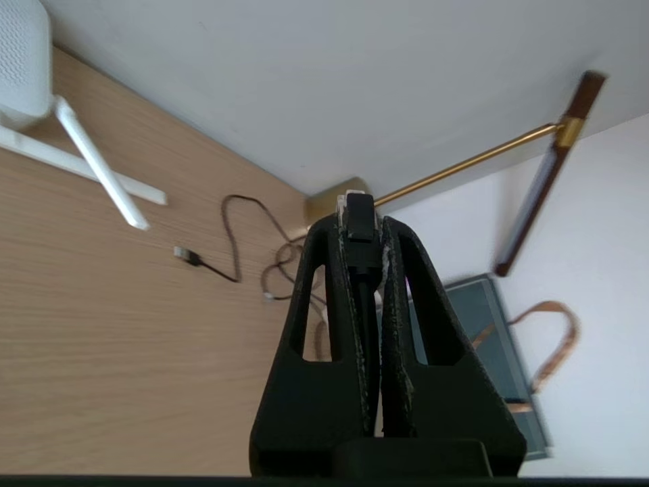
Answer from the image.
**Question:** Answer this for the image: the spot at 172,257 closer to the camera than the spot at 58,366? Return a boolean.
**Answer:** false

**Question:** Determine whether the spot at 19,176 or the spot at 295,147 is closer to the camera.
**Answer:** the spot at 19,176

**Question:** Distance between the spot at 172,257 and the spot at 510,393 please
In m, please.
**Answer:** approx. 0.595 metres

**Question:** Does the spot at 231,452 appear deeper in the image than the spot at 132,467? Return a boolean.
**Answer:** true

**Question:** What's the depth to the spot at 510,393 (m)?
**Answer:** approx. 0.731 metres

